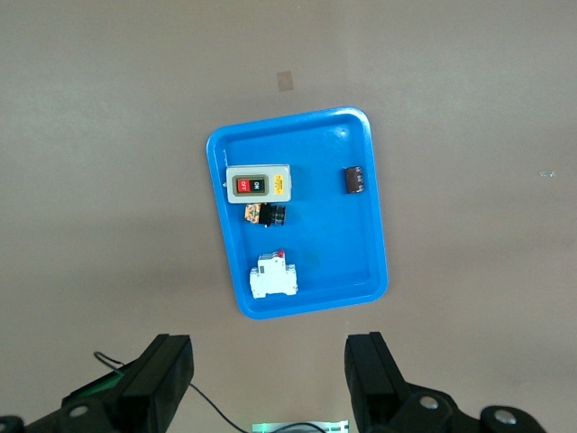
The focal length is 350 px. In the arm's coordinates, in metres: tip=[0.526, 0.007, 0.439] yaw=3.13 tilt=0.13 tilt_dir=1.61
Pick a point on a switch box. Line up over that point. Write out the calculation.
Switch box: at (260, 184)
Going straight down, the gripper lands at: (283, 201)
Gap right in the picture ≈ -0.034 m
Gap up in the picture ≈ 0.037 m
Picture right, in the arm's axes = (cos(yaw), sin(yaw)) = (cos(3.13), sin(3.13)) = (-1.000, 0.012)
Picture up, in the arm's axes = (-sin(yaw), cos(yaw)) = (-0.012, -1.000)
Move = gap right * picture right + gap up * picture up = -0.034 * (-1.000, 0.012) + 0.037 * (-0.012, -1.000) = (0.034, -0.037) m
New position = tip + move = (0.526, 0.007) + (0.034, -0.037) = (0.560, -0.030) m
Distance to move = sqrt(0.034^2 + (-0.037)^2) = 0.050 m
Already lined up (within 0.02 m)? 0.050 >= 0.02, so no
